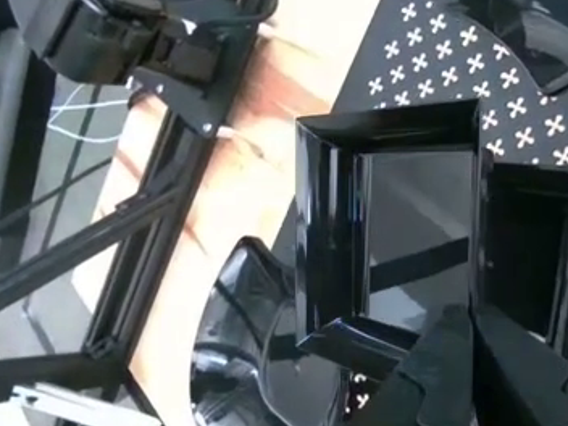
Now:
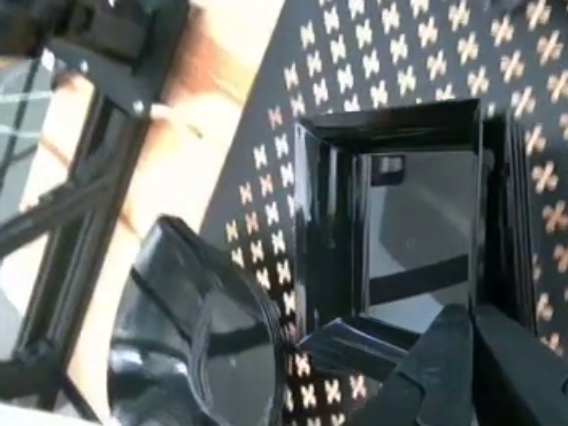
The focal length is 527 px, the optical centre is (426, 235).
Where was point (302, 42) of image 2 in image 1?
[370, 90]
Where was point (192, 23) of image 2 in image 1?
[258, 52]
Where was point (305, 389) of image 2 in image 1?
[360, 392]
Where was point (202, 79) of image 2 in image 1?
[266, 104]
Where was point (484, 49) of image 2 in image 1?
[531, 108]
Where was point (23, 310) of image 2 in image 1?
[93, 309]
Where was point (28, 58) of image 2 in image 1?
[114, 84]
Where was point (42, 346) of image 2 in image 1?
[108, 342]
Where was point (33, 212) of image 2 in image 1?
[107, 220]
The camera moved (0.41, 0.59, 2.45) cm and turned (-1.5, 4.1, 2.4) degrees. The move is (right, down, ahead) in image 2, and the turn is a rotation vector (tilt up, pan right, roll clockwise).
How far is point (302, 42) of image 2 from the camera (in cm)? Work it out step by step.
In image 1: (370, 90)
Lens distortion: small
With the camera's turn undone = (370, 90) rotated by (1.5, -4.1, -2.4) degrees = (324, 77)
Disparity in y = 77 - 42 = 35 px
Pixels from centre = 77 - 235 = -158 px
Depth = (focal length * move down - pixels from centre * move ahead) / disparity = (527 * 0.59 - (-158) * 2.45) / 35 = (310.93 - (-387.1)) / 35 = 698.03 / 35 = 19.9 cm
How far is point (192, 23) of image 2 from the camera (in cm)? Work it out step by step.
In image 1: (258, 52)
Lens distortion: small
With the camera's turn undone = (258, 52) rotated by (1.5, -4.1, -2.4) degrees = (205, 40)
Disparity in y = 40 - 23 = 17 px
Pixels from centre = 40 - 235 = -195 px
Depth = (focal length * move down - pixels from centre * move ahead) / disparity = (527 * 0.59 - (-195) * 2.45) / 17 = (310.93 - (-477.75)) / 17 = 788.68 / 17 = 46.4 cm
